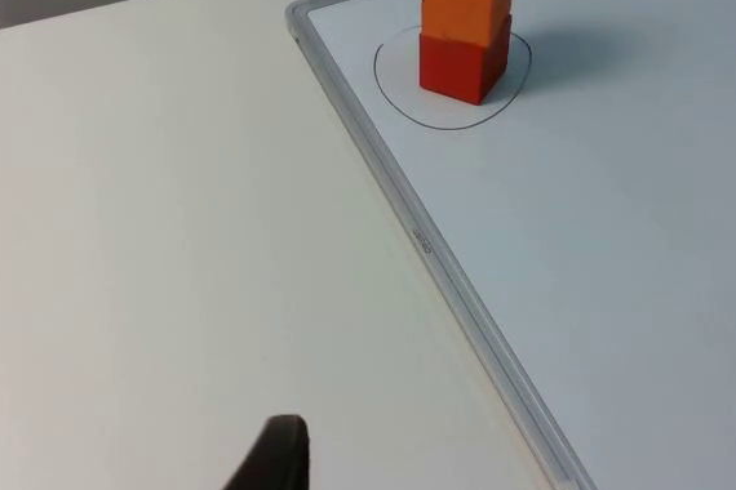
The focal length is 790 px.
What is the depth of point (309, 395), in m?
0.436
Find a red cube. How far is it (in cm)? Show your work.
Pixel: (461, 71)
Endpoints: (420, 59), (506, 59)
Size in pixels = 506 - 420 = 86 px
Physical size ≈ 6.5 cm
Depth = focal length · physical size / size in pixels = 790 · 6.5 / 86 = 59.7 cm
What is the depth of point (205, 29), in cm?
68.0
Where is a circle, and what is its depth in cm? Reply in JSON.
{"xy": [433, 110], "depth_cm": 58.3}
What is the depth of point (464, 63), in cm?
56.2
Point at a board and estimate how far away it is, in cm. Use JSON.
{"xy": [576, 209], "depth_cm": 51.1}
